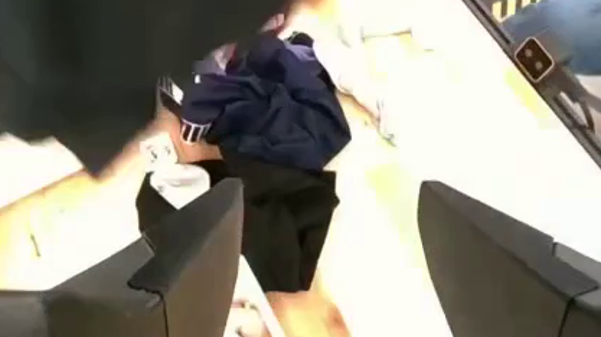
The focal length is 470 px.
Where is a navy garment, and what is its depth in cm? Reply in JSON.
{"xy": [265, 105], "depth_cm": 48.3}
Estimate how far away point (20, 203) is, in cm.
50.1
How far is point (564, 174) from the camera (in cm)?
49.9
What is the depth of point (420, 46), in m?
0.572
